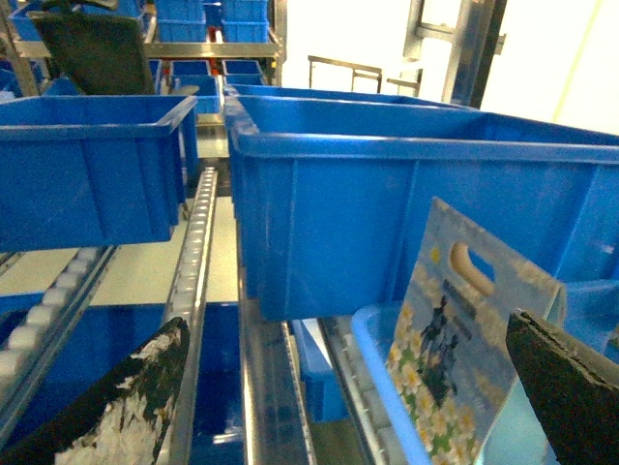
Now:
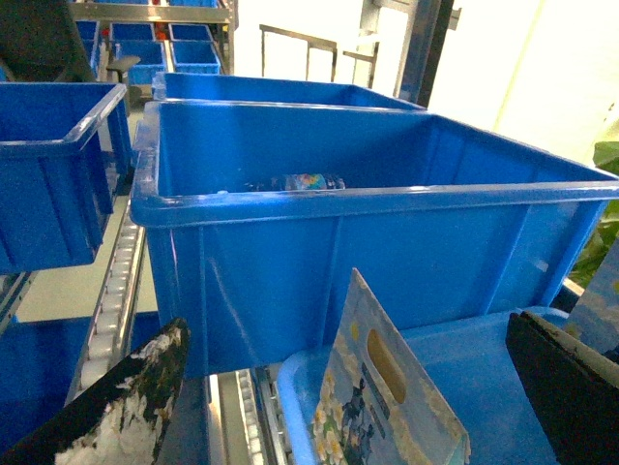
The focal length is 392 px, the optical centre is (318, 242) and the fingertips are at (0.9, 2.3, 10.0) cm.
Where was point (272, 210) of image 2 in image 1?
[357, 148]
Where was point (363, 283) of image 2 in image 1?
[444, 205]
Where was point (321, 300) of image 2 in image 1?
[394, 252]
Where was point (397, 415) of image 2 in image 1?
[485, 309]
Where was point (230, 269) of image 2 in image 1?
[317, 205]
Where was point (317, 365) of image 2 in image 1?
[387, 318]
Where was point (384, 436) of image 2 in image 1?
[470, 337]
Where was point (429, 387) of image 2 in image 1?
[522, 262]
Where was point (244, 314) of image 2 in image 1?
[325, 256]
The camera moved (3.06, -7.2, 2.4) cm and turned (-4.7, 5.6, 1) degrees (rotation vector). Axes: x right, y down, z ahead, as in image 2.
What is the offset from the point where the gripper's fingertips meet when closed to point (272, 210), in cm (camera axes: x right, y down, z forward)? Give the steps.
Same point in image 1: (357, 148)
Lens distortion: small
With the camera's turn undone = (357, 148) rotated by (4.7, -5.6, -1) degrees = (317, 113)
Disparity in y = 113 - 210 = -97 px
Pixels from centre = 113 - 242 = -129 px
Depth = (focal length × move down - pixels from centre × move ahead) / disparity = (392 × (-7.2) - (-129) × 2.4) / (-97) = (-2822.4 - (-309.6)) / (-97) = -2512.8 / (-97) = 25.9 cm
Right of the camera = (x - centre x) × depth / focal length = (272 - 318) × 25.9 / 392 = -3.0 cm
Down from the camera = (y - centre y) × depth / focal length = (210 - 242) × 25.9 / 392 = -2.1 cm
Offset = (right, down, depth) - fingertips = (-3.0, -2.1, 25.9) - (0.9, 2.3, 10.0) = (-3.9, -4.4, 15.9) cm
Between the fingers? no
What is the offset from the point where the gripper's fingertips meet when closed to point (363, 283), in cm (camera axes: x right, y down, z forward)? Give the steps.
Same point in image 1: (444, 205)
Lens distortion: small
With the camera's turn undone = (444, 205) rotated by (4.7, -5.6, -1) degrees = (403, 172)
Disparity in y = 172 - 283 = -111 px
Pixels from centre = 172 - 242 = -70 px
Depth = (focal length × move down - pixels from centre × move ahead) / disparity = (392 × (-7.2) - (-70) × 2.4) / (-111) = (-2822.4 - (-168)) / (-111) = -2654.4 / (-111) = 23.9 cm
Right of the camera = (x - centre x) × depth / focal length = (363 - 318) × 23.9 / 392 = 2.7 cm
Down from the camera = (y - centre y) × depth / focal length = (283 - 242) × 23.9 / 392 = 2.5 cm
Offset = (right, down, depth) - fingertips = (2.7, 2.5, 23.9) - (0.9, 2.3, 10.0) = (1.8, 0.2, 13.9) cm
Between the fingers? no
